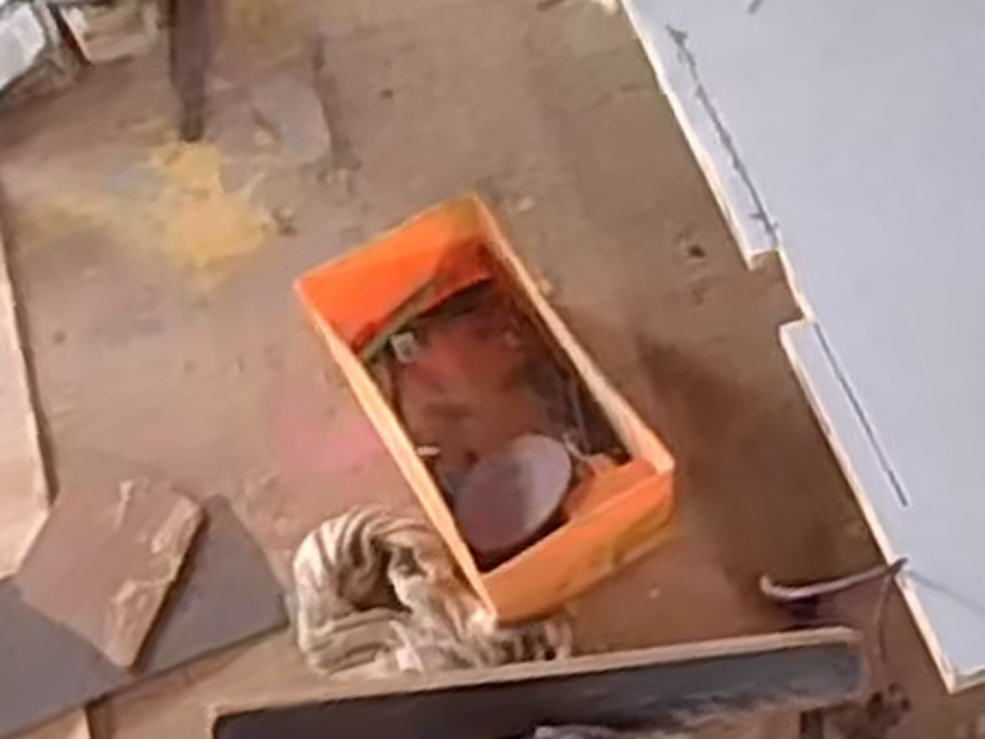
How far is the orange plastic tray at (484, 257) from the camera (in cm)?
91.2
